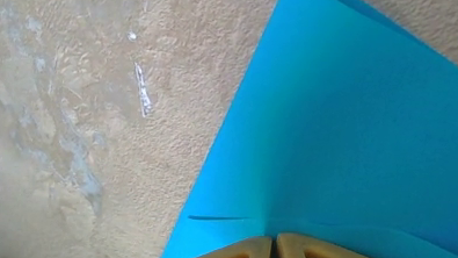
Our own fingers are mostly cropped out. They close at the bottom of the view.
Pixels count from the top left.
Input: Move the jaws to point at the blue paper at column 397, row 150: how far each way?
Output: right 0.7 inches / up 1.3 inches
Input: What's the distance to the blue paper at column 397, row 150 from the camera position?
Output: 2.7 inches
